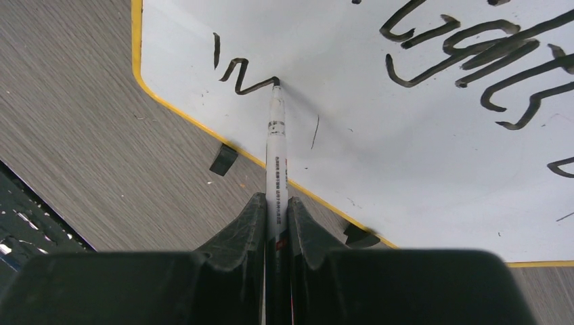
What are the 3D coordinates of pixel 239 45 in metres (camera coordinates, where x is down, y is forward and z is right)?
(-0.060, 0.146, -0.022)

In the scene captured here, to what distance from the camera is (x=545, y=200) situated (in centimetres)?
15.4

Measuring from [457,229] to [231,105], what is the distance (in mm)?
180

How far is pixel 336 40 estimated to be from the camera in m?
0.125

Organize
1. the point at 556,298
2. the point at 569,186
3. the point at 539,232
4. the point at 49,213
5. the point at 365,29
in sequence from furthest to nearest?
1. the point at 556,298
2. the point at 49,213
3. the point at 539,232
4. the point at 569,186
5. the point at 365,29

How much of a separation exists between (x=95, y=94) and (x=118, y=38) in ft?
0.157

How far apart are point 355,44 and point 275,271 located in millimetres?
97

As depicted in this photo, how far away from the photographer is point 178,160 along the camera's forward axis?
0.255m

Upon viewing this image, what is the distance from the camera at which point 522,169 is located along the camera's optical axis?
0.144 metres

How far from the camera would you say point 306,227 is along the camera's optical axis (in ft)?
0.323

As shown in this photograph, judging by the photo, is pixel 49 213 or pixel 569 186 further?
pixel 49 213

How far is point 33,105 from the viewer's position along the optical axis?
232 mm

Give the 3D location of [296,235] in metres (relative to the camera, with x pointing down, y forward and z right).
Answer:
(0.022, 0.092, 0.004)

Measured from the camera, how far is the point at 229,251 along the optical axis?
7.7cm

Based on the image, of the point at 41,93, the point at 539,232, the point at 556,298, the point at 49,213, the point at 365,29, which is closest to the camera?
the point at 365,29

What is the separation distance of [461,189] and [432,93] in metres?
0.074

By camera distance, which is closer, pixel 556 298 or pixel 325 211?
pixel 325 211

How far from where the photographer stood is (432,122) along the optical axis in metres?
0.141

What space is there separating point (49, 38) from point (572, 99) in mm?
314

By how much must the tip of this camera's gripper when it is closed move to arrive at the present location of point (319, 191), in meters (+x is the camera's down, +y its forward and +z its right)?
(0.003, 0.088, 0.032)

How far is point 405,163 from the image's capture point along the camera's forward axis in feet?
0.563

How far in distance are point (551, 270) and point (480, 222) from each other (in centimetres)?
24.1

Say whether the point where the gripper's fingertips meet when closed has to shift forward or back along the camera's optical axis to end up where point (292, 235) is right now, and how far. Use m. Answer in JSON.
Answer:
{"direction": "back", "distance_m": 0.054}

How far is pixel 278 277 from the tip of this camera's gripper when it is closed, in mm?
51

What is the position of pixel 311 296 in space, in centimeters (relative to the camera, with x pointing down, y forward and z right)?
(2.2, 5.0, 0.5)

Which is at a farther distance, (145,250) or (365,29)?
(145,250)

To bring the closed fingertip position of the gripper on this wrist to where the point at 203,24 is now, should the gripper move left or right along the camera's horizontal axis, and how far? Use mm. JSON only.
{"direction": "left", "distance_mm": 36}
